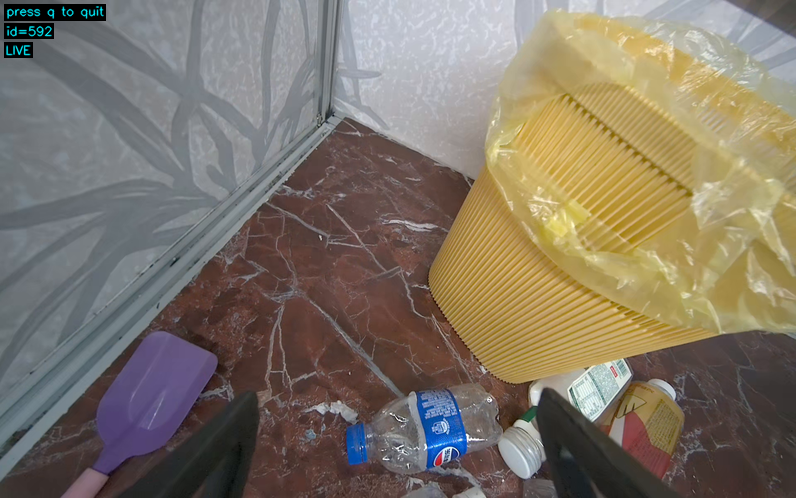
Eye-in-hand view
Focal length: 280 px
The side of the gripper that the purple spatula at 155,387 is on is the left.
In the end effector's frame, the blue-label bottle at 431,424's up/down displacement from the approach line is 7in down.
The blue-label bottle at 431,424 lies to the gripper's right.
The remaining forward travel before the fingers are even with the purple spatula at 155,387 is 5in.
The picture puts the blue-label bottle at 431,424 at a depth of 11in.
